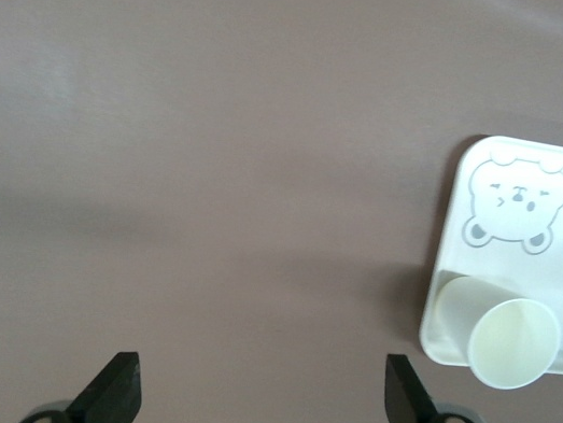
Measure how much further back the spot at pixel (385, 280) is relative to the spot at pixel (518, 337). In centimeters, please. 6.9 cm
I need the actual distance from the spot at pixel (534, 185) to the spot at pixel (518, 337), not the on-screen one. In centimeters, please. 14.7 cm
Estimate how far from the lens the spot at pixel (467, 14) is. In centimeters, please. 35.3 cm
How far is the spot at pixel (534, 185) from where the picture was taken, in centimeters? 38.4 cm
How much is the distance from the spot at pixel (438, 41) to the spot at pixel (353, 114), in centimeters? 9.5 cm
